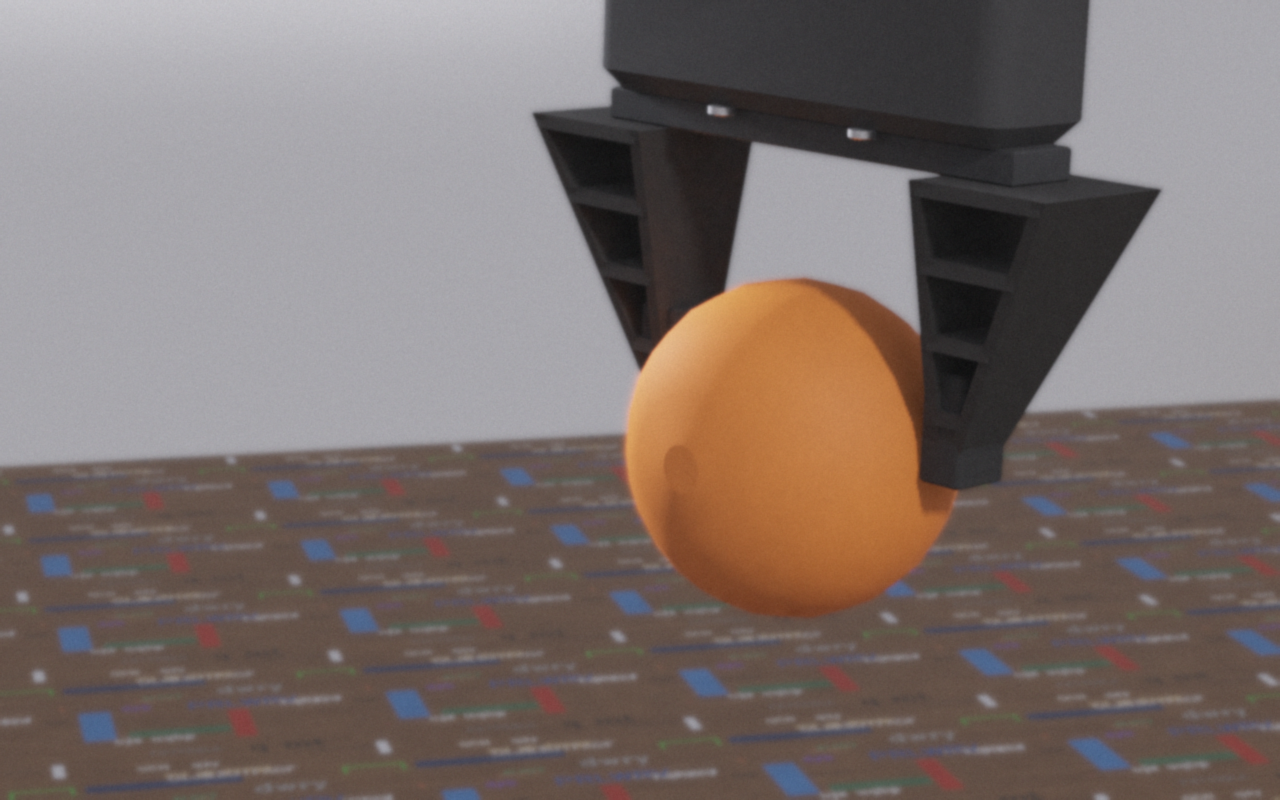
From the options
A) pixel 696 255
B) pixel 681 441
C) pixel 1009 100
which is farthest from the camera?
pixel 696 255

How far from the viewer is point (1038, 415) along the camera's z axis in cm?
510.6

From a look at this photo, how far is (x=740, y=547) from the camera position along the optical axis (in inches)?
20.92

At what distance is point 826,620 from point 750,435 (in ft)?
11.192

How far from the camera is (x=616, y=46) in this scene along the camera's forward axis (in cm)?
56.2

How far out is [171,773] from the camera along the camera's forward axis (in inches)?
131.23

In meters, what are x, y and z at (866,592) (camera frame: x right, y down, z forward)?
(0.040, 0.034, 0.542)

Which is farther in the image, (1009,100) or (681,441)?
(681,441)

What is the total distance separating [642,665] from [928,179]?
323.4 centimetres

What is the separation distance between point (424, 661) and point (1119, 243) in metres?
3.262

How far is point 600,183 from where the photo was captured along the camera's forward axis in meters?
0.582

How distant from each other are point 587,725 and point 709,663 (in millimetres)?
281

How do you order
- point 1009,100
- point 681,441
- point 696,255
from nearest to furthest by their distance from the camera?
point 1009,100, point 681,441, point 696,255

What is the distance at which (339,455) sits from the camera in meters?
4.806

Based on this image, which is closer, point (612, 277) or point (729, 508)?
point (729, 508)

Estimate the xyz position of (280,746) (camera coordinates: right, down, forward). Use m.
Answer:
(-0.400, 0.386, 3.423)

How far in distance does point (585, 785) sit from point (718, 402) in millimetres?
2802

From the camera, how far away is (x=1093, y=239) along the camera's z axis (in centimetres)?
50.7

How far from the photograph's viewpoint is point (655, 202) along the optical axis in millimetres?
564

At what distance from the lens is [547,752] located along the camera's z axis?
11.176 feet

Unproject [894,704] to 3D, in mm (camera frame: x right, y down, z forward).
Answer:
(296, 354, 3580)

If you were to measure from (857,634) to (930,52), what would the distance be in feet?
11.077

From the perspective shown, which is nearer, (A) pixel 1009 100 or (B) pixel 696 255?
(A) pixel 1009 100
